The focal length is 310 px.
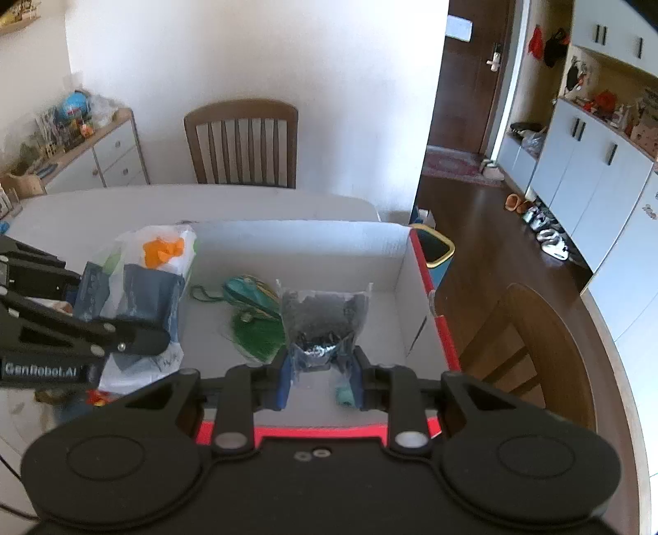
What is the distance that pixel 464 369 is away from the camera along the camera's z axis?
21.70 inches

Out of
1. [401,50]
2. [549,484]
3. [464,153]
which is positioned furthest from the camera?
[464,153]

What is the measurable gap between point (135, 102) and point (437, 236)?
1440mm

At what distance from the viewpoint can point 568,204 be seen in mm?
1474

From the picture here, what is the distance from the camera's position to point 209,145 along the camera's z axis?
1.09m

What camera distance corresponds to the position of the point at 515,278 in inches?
58.88

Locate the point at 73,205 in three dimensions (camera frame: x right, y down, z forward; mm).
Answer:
(-616, -187, 555)

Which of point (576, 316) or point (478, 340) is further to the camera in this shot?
point (576, 316)

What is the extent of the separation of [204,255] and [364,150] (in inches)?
39.97

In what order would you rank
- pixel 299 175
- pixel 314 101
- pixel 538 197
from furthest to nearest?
1. pixel 538 197
2. pixel 299 175
3. pixel 314 101

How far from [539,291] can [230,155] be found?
174.2 centimetres

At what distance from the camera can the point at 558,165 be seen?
1.53m

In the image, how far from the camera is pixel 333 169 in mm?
1243

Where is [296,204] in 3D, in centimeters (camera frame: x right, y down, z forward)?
(-4.6, -13.8, 53.6)

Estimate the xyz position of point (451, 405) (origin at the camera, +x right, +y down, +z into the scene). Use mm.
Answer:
(36, 34, 75)

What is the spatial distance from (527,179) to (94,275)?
265.3 centimetres

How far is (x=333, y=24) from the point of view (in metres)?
0.79

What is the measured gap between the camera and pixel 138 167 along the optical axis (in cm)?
116.8

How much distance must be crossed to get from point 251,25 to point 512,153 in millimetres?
2317

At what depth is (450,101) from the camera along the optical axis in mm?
2224

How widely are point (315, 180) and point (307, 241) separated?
103.0 cm

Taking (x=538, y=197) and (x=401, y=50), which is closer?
(x=401, y=50)

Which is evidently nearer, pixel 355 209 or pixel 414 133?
pixel 355 209
